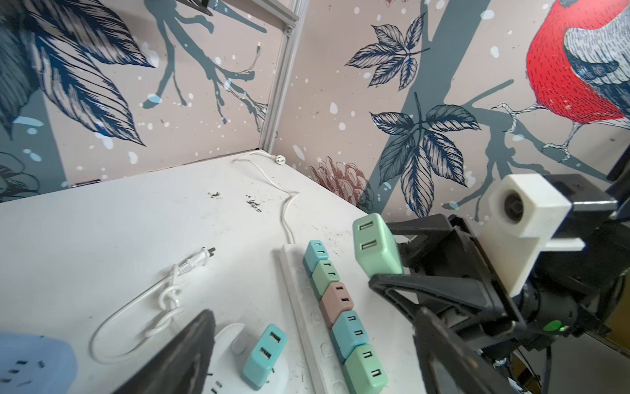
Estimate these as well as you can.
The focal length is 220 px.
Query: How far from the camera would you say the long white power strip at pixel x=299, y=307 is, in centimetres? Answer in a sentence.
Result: The long white power strip at pixel x=299, y=307 is at a depth of 33.6 cm.
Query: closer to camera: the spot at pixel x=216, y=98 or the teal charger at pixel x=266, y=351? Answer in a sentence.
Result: In this photo, of the spot at pixel x=216, y=98 and the teal charger at pixel x=266, y=351, the one closer to the camera is the teal charger at pixel x=266, y=351.
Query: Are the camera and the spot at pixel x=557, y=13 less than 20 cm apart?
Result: no
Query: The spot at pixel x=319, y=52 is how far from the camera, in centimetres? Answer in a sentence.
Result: The distance from the camera to the spot at pixel x=319, y=52 is 70.4 cm.
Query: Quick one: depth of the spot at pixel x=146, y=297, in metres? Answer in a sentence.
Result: The estimated depth of the spot at pixel x=146, y=297 from the camera is 0.298 m.
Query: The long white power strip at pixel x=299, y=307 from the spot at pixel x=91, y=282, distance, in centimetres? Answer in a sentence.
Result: Measured in 3D, the distance from the long white power strip at pixel x=299, y=307 to the spot at pixel x=91, y=282 is 28.0 cm.
